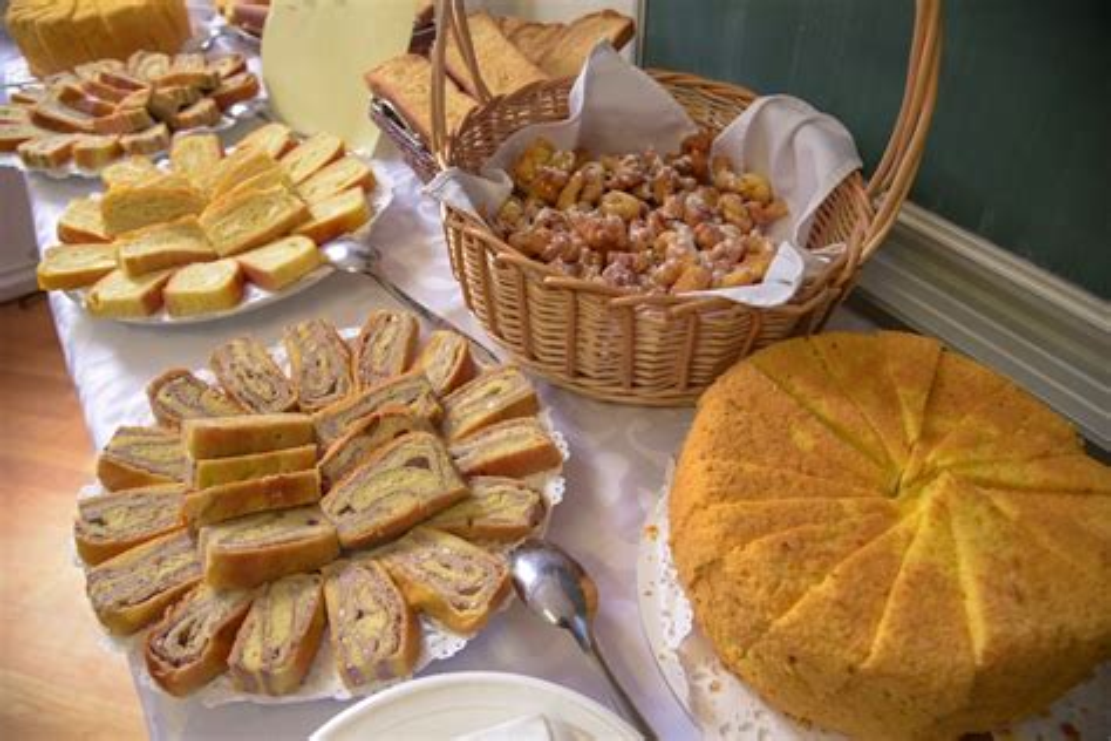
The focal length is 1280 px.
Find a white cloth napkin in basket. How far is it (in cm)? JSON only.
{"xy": [664, 127], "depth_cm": 109.3}
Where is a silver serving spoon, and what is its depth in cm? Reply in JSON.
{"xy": [369, 268], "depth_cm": 106.7}
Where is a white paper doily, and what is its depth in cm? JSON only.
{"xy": [326, 662], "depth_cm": 76.8}
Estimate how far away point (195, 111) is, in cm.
130.1
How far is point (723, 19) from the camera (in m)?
1.206
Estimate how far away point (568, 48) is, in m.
1.311
